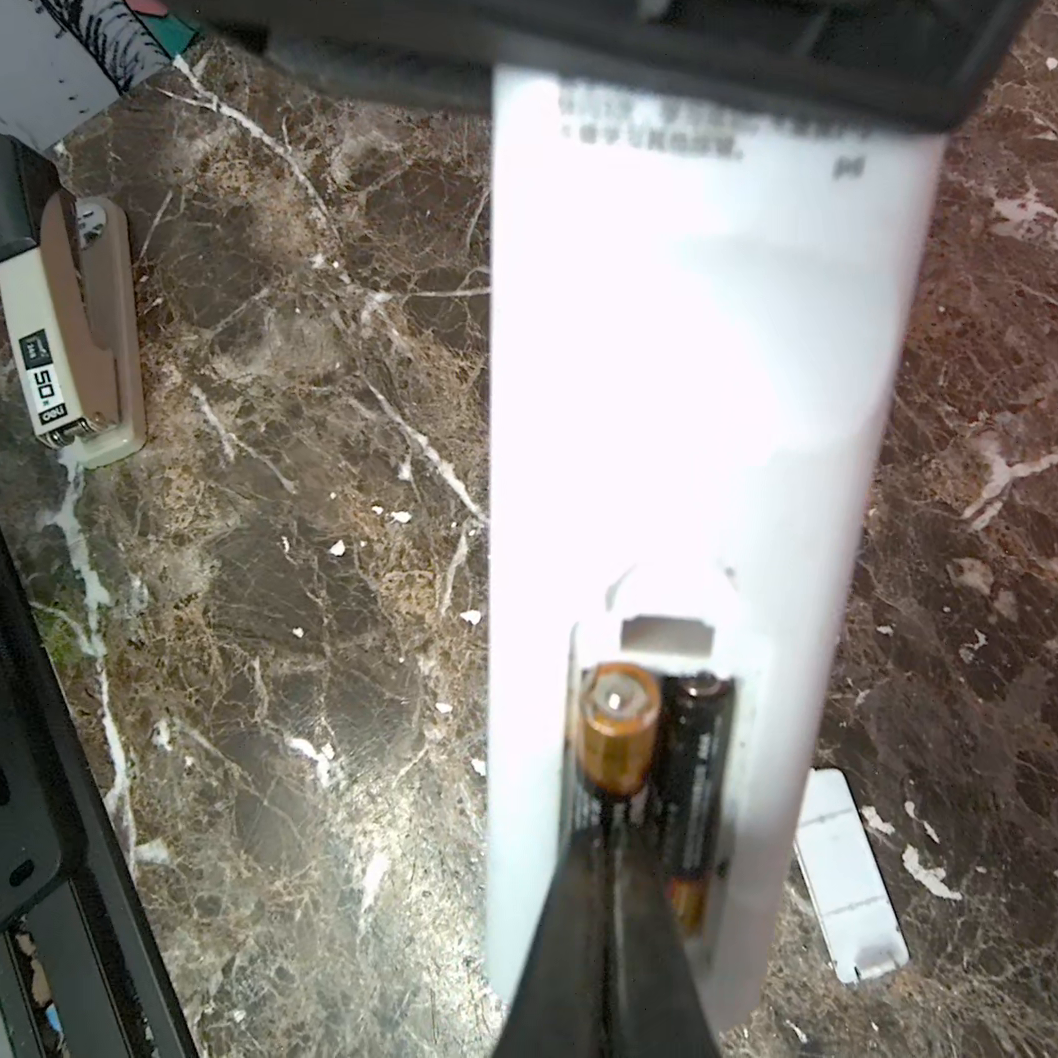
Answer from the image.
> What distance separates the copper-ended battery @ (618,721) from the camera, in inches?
3.3 inches.
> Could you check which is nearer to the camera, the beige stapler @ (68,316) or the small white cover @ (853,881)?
The small white cover.
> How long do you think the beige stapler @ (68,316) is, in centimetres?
14.9 centimetres.
